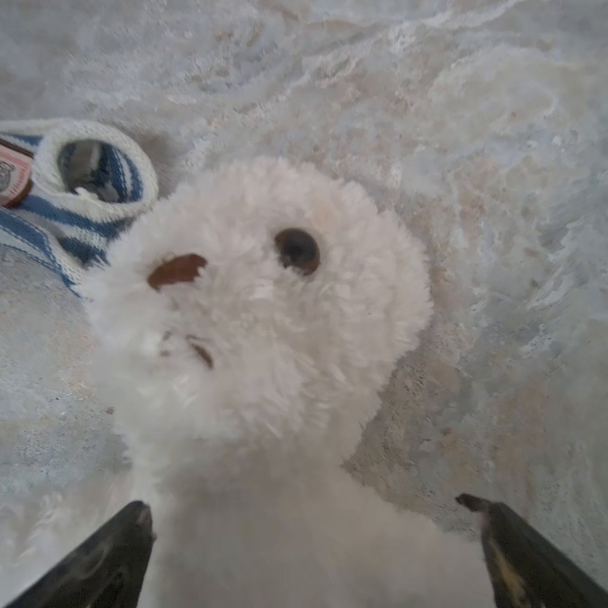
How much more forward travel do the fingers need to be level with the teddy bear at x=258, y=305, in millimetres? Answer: 46
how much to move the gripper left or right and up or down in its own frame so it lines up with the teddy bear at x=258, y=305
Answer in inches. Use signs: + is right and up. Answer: [-0.6, 1.6]
